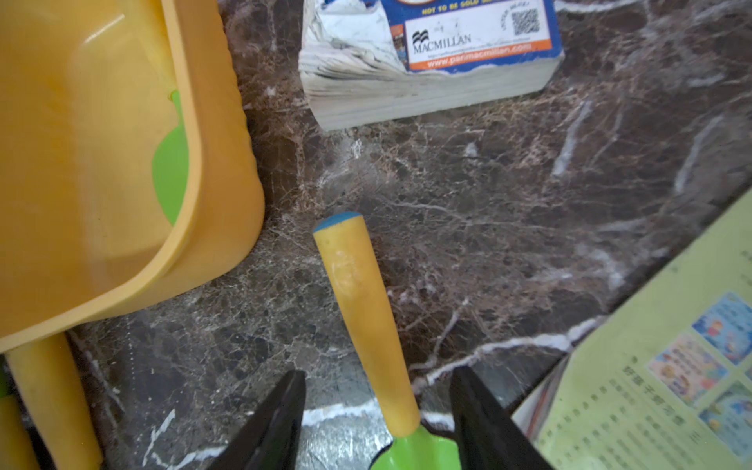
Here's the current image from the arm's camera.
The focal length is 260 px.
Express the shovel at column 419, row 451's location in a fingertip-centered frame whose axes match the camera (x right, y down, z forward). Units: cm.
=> [2.2, 4.9, 3.5]
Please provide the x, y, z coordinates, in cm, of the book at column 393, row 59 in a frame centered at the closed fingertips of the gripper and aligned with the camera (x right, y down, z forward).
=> [0.9, -13.0, 3.2]
